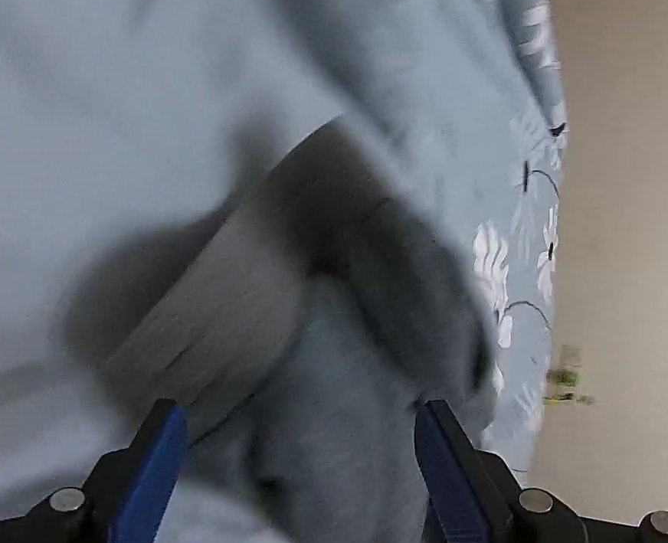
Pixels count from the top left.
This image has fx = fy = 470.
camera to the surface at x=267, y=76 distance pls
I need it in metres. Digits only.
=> 0.203
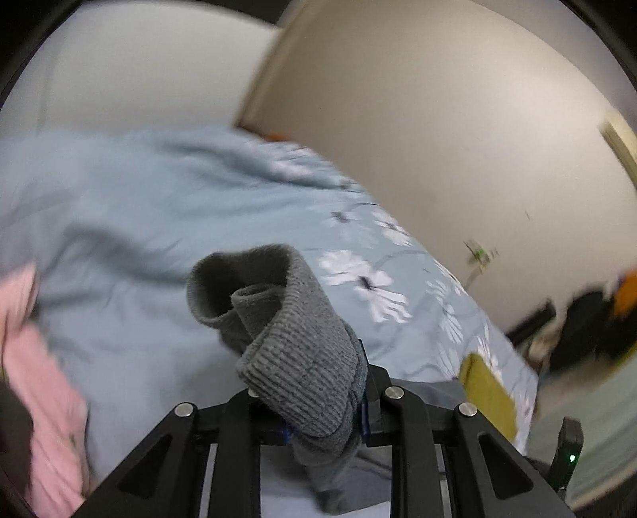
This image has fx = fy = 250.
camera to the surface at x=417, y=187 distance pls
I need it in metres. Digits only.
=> 1.639
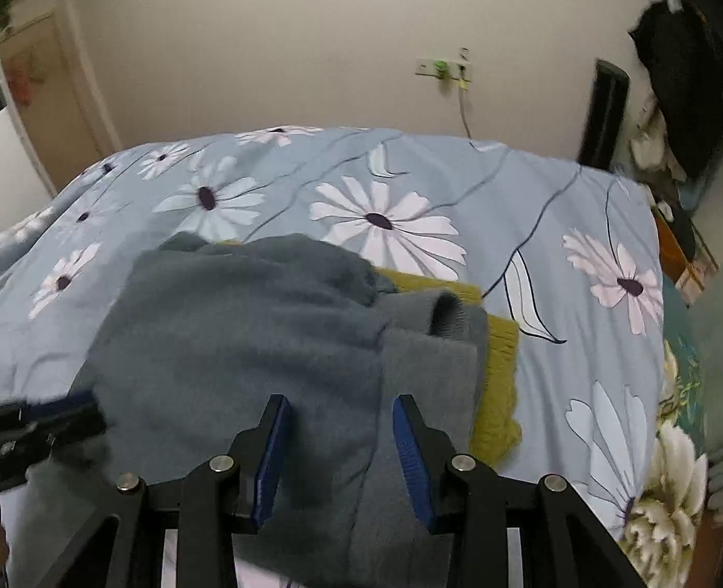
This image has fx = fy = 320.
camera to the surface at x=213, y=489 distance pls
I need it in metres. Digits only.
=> 0.059
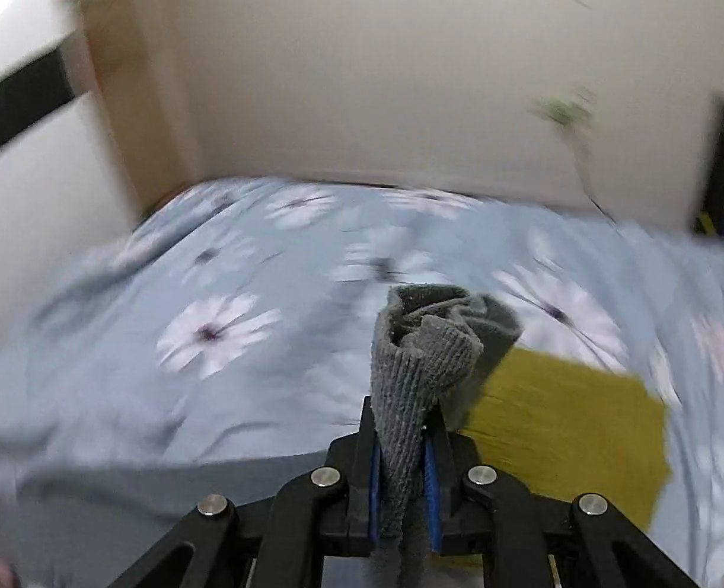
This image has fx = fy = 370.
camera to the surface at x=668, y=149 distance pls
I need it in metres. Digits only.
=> 0.969
